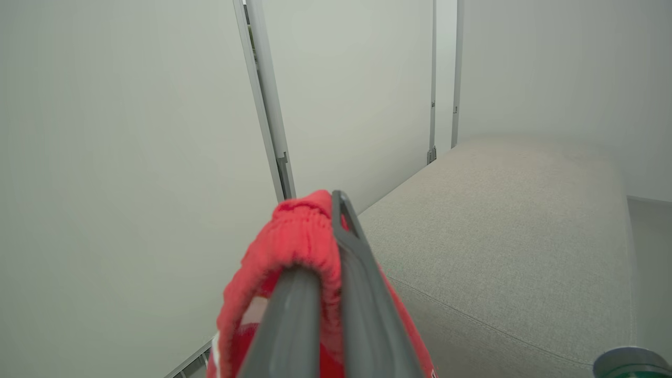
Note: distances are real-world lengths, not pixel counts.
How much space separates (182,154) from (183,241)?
210 mm

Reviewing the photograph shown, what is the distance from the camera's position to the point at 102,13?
42.3cm

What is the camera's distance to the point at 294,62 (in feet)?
2.415

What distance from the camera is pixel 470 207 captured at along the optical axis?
2.024 ft

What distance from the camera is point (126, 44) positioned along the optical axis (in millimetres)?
459

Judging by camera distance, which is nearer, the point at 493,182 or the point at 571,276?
the point at 571,276

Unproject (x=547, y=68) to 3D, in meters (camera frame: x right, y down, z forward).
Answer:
(0.907, -0.484, 1.063)

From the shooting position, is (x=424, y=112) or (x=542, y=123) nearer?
(x=542, y=123)

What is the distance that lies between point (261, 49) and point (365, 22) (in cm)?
46.2

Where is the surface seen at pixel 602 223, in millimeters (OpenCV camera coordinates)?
(557, 89, 511)

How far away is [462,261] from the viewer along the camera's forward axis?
0.471 meters

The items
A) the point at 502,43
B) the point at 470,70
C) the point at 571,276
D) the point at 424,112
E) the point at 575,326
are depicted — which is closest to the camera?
the point at 575,326

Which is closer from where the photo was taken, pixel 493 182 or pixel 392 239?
pixel 392 239

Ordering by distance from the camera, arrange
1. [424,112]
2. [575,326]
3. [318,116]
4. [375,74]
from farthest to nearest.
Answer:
[424,112] → [375,74] → [318,116] → [575,326]

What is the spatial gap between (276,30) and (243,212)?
1.636 feet

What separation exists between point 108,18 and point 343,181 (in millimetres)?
791

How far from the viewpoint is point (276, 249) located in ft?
0.219

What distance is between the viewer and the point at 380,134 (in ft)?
3.761

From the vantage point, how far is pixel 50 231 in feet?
1.401

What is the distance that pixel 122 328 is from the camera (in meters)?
0.537

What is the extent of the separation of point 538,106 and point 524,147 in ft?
0.991

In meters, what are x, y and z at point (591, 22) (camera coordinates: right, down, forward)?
(0.975, -0.606, 0.913)

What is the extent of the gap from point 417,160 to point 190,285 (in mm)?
1248
